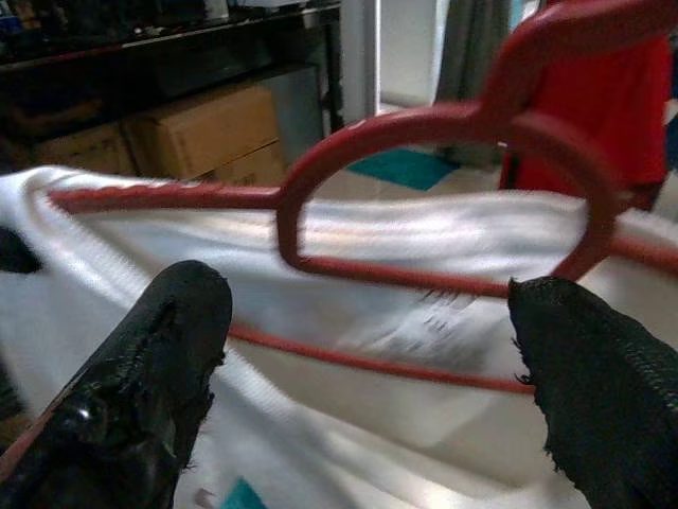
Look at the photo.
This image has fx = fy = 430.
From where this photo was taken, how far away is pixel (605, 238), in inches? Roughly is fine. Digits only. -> 5
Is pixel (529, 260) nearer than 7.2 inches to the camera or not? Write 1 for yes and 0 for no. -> 1
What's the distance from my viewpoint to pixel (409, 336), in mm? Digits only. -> 173
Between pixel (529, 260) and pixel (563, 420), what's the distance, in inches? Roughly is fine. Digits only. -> 3
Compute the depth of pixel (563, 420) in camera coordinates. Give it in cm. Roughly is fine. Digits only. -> 8
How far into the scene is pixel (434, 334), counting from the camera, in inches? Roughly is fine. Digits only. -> 7
